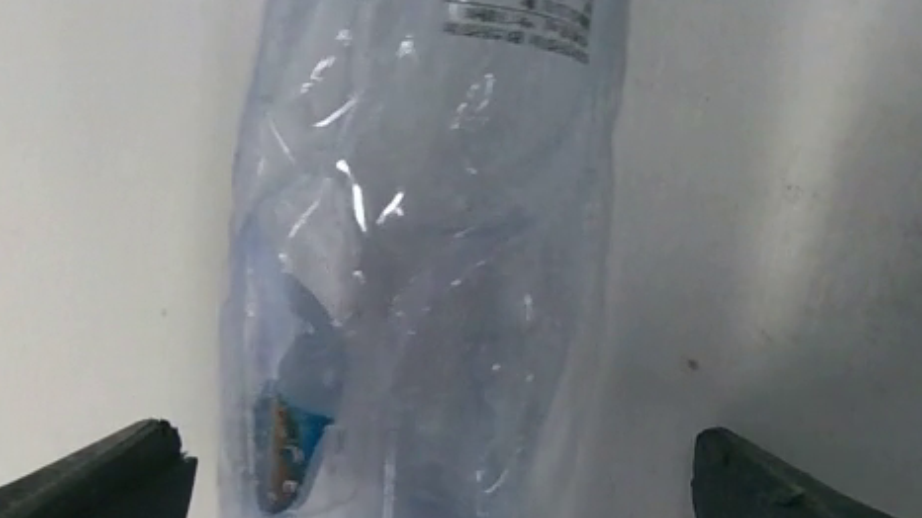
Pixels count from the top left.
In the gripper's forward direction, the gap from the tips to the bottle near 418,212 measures 0.027 m.
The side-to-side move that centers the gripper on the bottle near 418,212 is 0.003 m left.
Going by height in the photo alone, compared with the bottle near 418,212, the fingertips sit lower.
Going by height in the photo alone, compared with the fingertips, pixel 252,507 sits lower.
